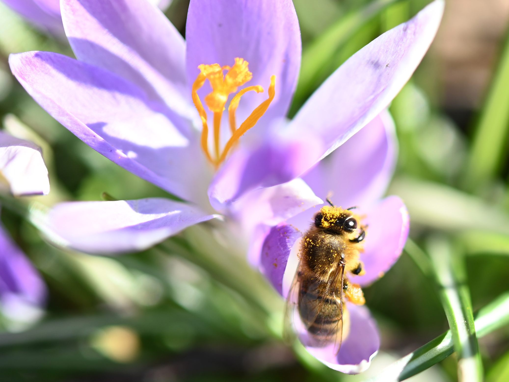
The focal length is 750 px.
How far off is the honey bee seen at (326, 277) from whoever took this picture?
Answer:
2.8 in.
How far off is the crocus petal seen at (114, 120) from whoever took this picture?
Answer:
3.0 in.
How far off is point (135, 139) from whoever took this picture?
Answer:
3.1 in.
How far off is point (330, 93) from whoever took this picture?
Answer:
3.0 in.
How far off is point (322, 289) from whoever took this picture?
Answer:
2.8 in.
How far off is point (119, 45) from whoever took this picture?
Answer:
3.0 in.
